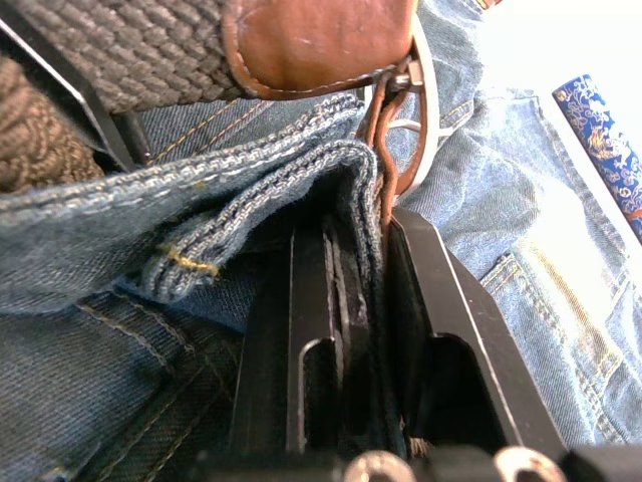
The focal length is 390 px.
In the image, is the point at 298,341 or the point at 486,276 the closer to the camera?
the point at 298,341

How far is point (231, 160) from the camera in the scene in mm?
60

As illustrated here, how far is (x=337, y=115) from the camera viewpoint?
75 mm

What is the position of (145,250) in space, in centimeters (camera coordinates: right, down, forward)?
(-2.9, 0.2, 6.5)

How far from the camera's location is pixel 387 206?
0.077 metres

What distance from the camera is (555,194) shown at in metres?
0.274

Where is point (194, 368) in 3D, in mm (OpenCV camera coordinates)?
(-29, 30, 90)

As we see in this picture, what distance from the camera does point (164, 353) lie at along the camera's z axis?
0.086 meters

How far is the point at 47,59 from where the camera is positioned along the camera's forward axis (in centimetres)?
6.3

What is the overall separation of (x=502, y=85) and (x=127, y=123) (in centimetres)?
29.8

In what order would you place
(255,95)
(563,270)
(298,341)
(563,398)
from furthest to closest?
(563,270) > (563,398) > (255,95) > (298,341)

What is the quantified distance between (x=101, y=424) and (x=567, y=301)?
22.7cm

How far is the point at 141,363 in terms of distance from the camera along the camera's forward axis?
0.083 meters

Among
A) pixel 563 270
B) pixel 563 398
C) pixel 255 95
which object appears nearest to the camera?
pixel 255 95

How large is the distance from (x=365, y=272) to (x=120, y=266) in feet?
0.137

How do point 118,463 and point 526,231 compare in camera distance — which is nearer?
point 118,463

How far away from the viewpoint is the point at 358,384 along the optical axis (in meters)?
0.063

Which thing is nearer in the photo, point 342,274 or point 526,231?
point 342,274

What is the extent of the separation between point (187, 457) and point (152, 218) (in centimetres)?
5.3

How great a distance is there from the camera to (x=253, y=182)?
6.6cm

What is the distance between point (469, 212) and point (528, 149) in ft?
0.425

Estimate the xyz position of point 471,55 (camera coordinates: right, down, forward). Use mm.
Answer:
(101, -120, 260)

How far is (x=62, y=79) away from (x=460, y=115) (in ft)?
0.682
